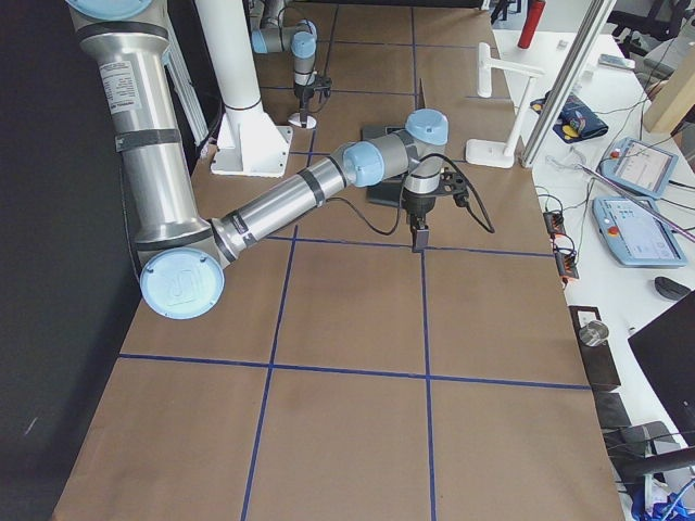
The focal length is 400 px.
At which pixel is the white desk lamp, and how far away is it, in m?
(476, 151), 1.458 m
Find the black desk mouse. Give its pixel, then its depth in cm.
(669, 288), 124.7 cm
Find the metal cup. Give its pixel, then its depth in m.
(594, 332), 1.087 m
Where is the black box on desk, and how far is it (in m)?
(593, 333), 1.082 m
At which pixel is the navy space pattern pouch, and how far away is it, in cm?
(575, 121), 172.3 cm
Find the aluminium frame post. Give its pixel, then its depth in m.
(596, 18), 1.016 m
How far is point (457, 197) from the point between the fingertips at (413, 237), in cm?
17.2
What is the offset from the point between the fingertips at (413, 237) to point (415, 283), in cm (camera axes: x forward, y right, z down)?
19.7, 3.9, 12.7
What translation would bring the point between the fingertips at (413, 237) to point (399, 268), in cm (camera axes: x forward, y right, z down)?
22.8, -0.4, 8.4
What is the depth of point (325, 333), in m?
1.08
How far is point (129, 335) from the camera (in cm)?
107.1
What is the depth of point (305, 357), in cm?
103.7
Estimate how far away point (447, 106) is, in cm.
165.5
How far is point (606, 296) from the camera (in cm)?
126.1
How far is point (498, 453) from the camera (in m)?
0.91
